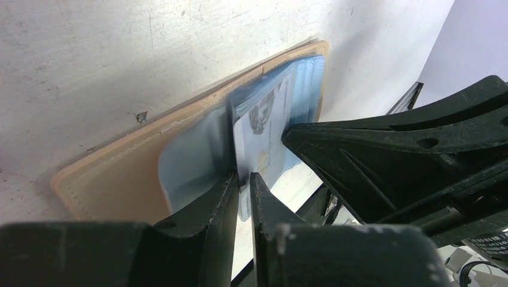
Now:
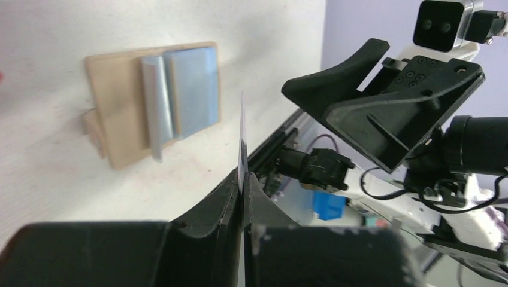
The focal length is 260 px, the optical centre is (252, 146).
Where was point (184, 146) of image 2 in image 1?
hidden
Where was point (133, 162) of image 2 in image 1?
hidden
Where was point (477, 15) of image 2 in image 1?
moved
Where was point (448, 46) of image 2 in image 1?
moved
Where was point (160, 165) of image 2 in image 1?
hidden
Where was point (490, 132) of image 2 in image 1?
moved
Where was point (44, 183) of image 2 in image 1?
out of view
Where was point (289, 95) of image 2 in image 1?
moved
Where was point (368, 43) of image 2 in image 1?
moved
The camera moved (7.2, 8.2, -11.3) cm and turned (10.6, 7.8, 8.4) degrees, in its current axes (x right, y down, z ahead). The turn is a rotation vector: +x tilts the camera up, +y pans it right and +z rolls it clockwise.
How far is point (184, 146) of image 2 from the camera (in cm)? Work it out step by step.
In image 1: hidden, so can't triangulate
Depth by eye ≈ 32.2 cm
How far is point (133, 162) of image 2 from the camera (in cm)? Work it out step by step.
In image 1: hidden, so can't triangulate
Depth by eye ≈ 26.1 cm
